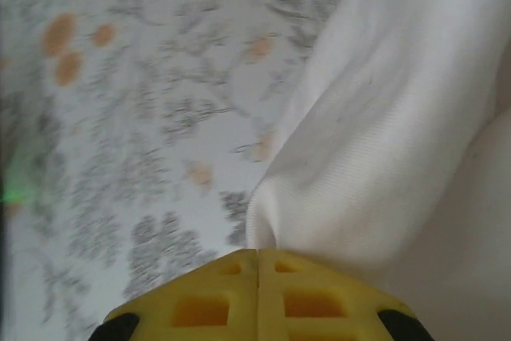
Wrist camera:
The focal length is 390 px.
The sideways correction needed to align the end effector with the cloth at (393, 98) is three centimetres right.
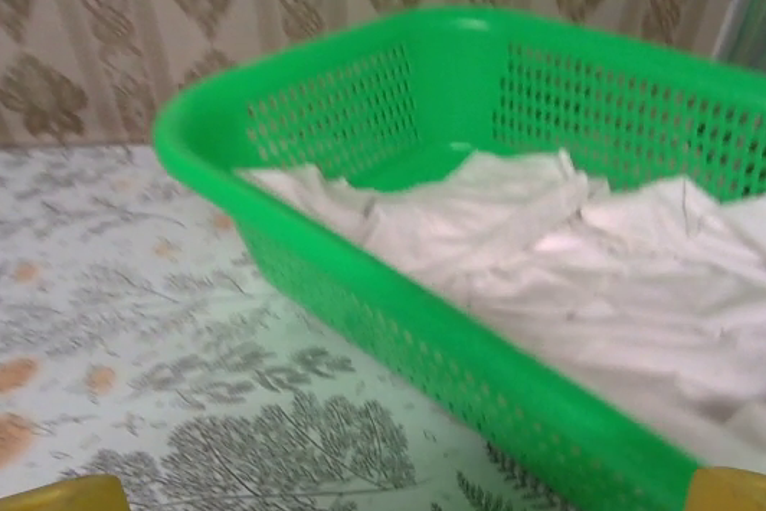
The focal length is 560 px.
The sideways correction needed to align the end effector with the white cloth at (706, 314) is fourteen centimetres right.
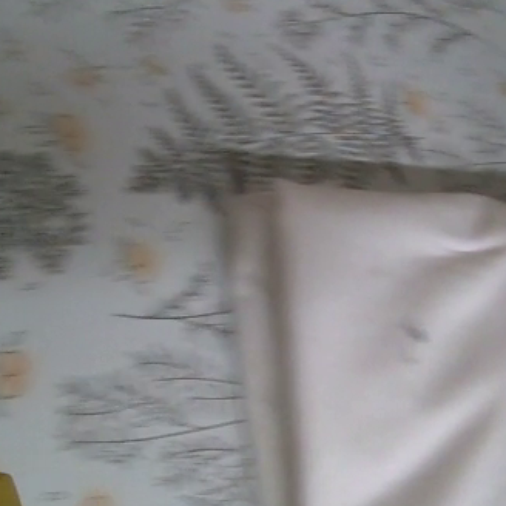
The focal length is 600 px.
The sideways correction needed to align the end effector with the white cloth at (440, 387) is five centimetres right.
